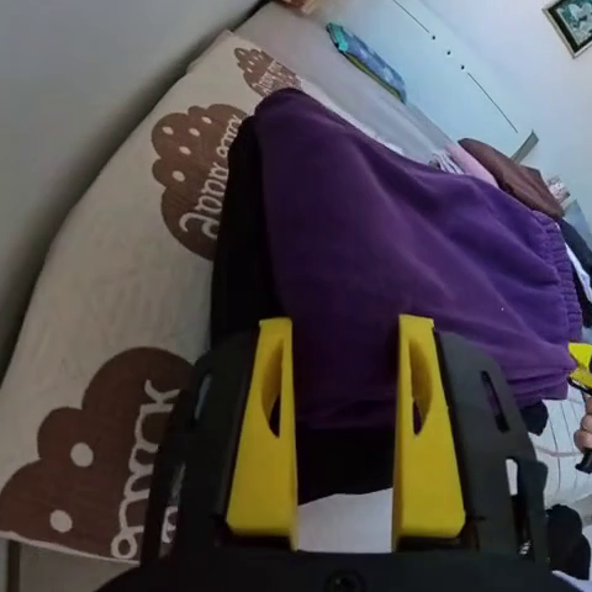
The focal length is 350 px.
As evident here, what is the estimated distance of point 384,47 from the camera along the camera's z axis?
2044mm

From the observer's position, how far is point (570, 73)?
6.364ft

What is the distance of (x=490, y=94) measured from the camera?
2226mm

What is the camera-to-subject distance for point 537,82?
207.6cm

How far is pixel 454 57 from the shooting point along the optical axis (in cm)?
205.2

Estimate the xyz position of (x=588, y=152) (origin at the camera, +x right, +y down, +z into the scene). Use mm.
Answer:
(2780, -1470, 2429)

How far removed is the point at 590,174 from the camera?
2.599m

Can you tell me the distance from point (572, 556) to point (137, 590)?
1261 mm

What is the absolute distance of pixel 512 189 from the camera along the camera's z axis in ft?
2.500

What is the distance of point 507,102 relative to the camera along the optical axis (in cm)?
225.6

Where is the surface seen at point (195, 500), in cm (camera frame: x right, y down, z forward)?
(-2.2, 4.3, 6.4)

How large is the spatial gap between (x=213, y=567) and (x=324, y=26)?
259.2 cm

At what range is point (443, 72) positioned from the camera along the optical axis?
2.145 m

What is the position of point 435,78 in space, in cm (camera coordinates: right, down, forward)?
(100.7, -165.9, 218.3)
